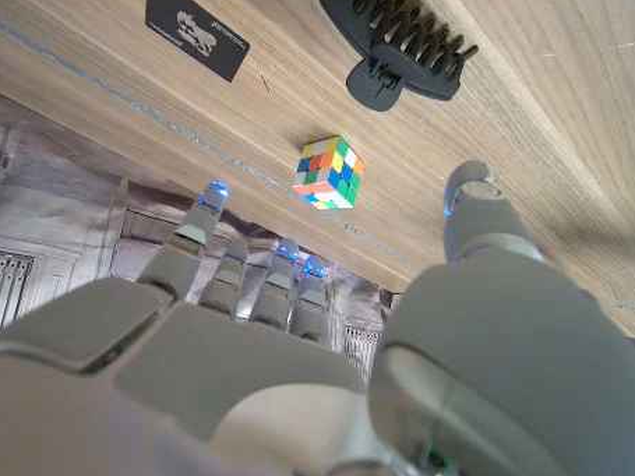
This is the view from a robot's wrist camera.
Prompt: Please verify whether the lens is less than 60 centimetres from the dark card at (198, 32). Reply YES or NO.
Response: YES

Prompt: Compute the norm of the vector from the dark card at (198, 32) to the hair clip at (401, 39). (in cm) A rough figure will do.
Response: approx. 18 centimetres

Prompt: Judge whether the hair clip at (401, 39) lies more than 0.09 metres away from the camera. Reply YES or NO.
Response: YES

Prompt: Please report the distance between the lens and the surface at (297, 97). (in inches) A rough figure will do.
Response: approx. 12 inches

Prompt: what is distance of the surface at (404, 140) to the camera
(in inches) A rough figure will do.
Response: approx. 13 inches

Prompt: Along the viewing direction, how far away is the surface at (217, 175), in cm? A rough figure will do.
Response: approx. 56 centimetres

